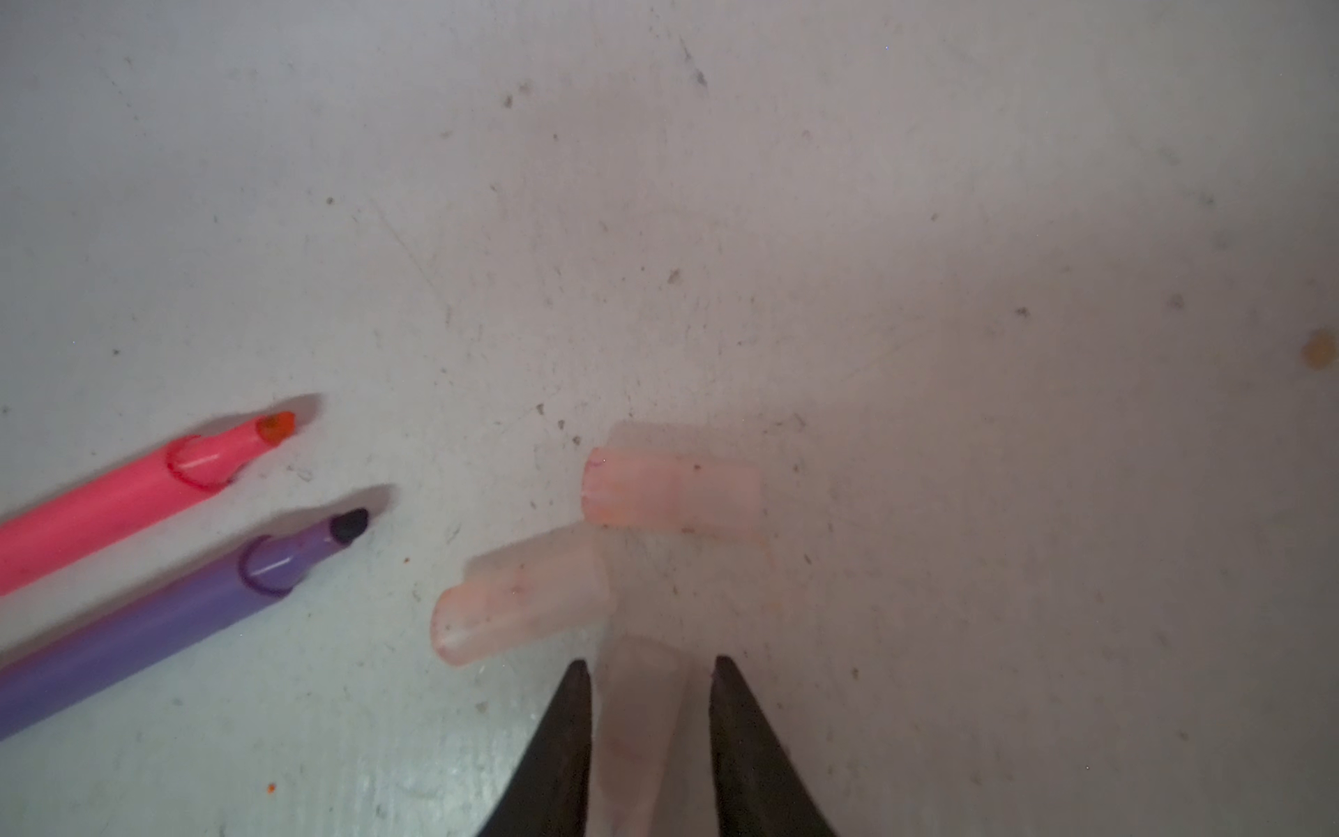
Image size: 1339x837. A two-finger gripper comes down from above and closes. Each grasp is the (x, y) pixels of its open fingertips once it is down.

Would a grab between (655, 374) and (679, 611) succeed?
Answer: Yes

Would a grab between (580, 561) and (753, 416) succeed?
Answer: No

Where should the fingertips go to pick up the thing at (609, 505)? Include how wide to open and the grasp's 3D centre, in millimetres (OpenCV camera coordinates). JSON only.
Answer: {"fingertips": [[664, 587], [680, 403]], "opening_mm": 38, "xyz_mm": [7, 16, 103]}

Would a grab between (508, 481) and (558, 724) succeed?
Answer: Yes

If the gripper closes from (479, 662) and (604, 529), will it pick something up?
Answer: No

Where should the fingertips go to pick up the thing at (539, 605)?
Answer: [[508, 509], [549, 694]]

